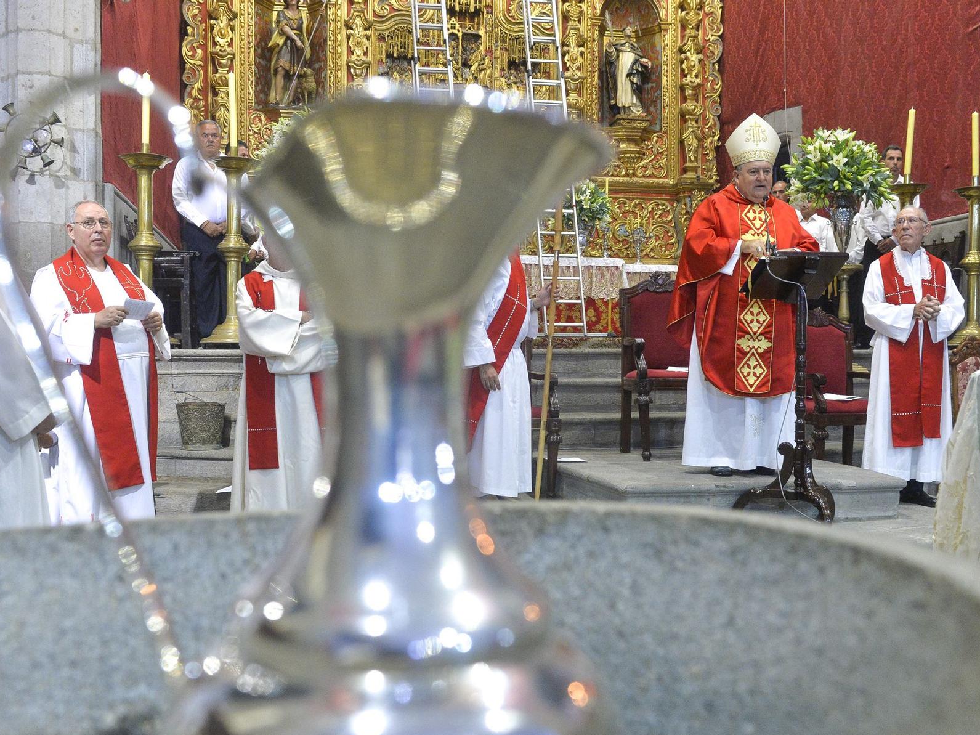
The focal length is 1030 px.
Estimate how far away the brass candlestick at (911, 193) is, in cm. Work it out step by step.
Endpoints: (893, 187), (928, 187)
Real size ≈ 21.7 cm
Size in pixels = 928 − 893 = 35 px
Depth = focal length × real size ÷ size in pixels = 1030 × 21.7 ÷ 35 = 638.6 cm
